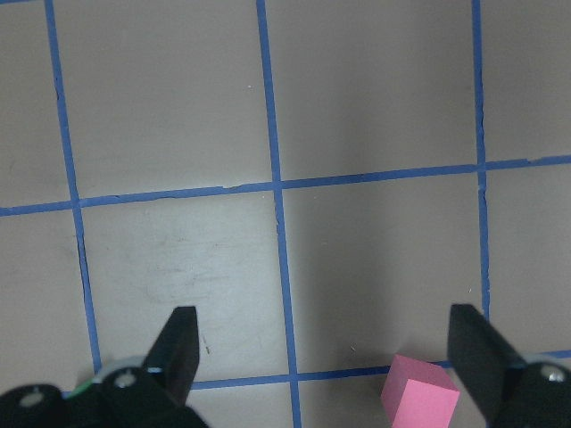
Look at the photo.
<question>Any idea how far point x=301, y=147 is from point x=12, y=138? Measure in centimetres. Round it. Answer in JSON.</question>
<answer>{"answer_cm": 33}</answer>
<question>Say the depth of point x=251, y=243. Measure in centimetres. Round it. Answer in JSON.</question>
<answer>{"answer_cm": 49}</answer>
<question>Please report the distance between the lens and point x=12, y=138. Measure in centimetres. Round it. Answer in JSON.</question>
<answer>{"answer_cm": 48}</answer>
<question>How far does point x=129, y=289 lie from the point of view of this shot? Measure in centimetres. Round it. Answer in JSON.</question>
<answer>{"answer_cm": 50}</answer>
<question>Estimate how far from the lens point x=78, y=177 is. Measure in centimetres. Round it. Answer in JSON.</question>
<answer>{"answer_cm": 48}</answer>
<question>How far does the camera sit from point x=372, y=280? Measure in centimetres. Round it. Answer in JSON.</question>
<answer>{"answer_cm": 50}</answer>
